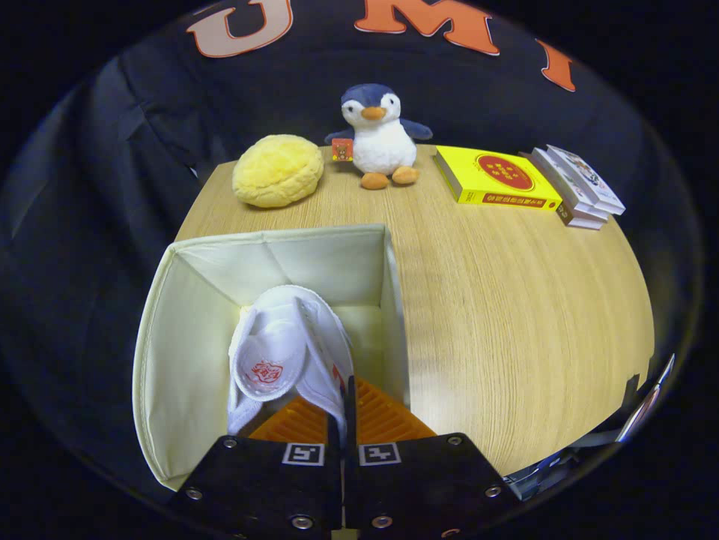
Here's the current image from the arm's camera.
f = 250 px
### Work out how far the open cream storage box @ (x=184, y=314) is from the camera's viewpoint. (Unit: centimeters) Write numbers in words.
eighteen centimetres

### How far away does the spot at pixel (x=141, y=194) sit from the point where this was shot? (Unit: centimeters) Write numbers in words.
fifty-three centimetres

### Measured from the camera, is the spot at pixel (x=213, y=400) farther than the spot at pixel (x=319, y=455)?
yes

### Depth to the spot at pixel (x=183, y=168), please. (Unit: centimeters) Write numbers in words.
sixty-two centimetres

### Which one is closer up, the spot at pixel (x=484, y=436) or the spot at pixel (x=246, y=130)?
the spot at pixel (x=484, y=436)

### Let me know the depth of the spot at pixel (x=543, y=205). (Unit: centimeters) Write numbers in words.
forty centimetres

